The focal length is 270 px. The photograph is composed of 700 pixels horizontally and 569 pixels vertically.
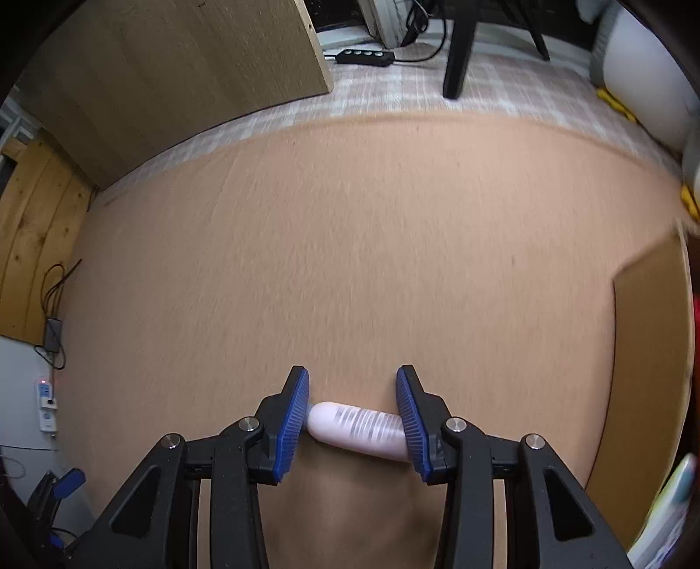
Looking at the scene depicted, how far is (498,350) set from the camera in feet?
0.38

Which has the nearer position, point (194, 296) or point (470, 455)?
point (470, 455)

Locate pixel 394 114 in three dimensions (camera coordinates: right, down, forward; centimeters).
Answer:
(3.3, -14.6, 17.0)

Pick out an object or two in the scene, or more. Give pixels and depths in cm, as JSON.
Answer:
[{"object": "pink tube", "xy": [357, 429], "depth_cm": 10.7}]

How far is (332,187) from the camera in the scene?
6.50 inches

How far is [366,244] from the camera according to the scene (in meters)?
0.15

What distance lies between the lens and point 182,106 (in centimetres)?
21.2

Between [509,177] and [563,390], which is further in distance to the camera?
[509,177]

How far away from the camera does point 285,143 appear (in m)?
0.19

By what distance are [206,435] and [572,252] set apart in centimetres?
25.6

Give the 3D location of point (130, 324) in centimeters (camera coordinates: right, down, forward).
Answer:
(-21.9, 2.1, 20.0)

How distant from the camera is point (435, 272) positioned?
134 mm

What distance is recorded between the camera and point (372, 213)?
15.2 centimetres

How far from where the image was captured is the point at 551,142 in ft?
0.43

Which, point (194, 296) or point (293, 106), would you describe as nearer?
point (194, 296)

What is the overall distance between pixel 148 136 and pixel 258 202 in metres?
0.29

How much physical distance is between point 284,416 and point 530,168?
0.635 ft

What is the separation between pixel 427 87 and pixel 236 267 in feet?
0.72
